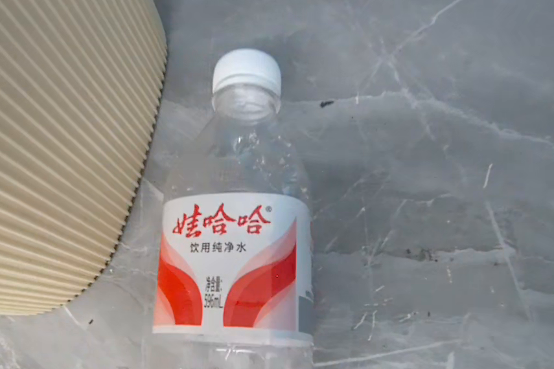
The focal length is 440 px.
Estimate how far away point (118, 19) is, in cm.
19.8
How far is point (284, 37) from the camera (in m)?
0.25
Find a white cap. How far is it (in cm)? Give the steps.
Position in the image: (247, 65)
Opposite edges: (213, 69), (280, 73)
Apparent size = √((280 - 213)² + (73 - 69)²) = 67 px
Real size ≈ 3.0 cm
Depth = focal length · real size / apparent size = 440 · 3.0 / 67 = 19.7 cm
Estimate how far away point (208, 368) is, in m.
0.15
